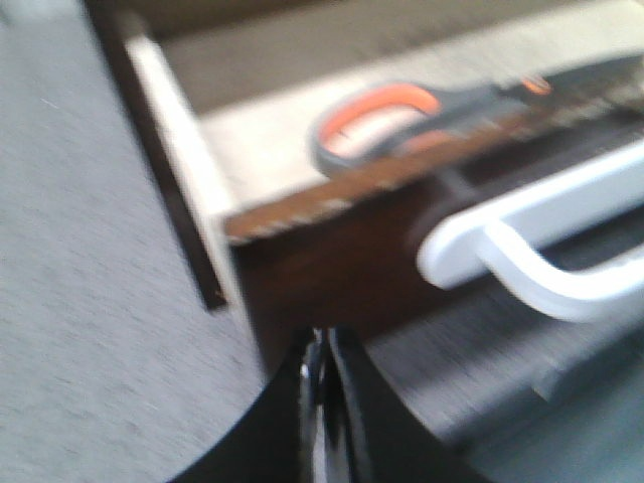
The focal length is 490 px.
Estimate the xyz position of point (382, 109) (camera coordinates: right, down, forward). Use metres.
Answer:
(0.035, -0.064, 0.285)

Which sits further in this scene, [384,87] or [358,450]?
[384,87]

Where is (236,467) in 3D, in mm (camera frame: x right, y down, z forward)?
(-11, 31, 62)

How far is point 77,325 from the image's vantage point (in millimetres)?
317

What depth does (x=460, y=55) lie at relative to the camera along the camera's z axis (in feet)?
1.07

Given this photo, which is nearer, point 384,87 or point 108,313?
point 384,87

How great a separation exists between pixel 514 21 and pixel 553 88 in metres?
0.10

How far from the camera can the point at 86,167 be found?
1.387 ft

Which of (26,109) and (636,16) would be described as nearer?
(636,16)

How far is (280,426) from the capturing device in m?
0.07

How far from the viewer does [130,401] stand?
0.925ft

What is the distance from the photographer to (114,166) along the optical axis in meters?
0.42

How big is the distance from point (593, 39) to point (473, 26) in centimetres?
7.8

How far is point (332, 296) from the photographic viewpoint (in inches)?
5.63

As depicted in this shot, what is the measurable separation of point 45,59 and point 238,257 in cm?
54.4

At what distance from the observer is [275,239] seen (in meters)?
0.12

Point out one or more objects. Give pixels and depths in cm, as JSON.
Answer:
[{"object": "open drawer", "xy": [332, 253], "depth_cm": 13.1}, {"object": "scissors", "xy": [423, 115], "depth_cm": 27.7}]

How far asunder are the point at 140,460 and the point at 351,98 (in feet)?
0.76
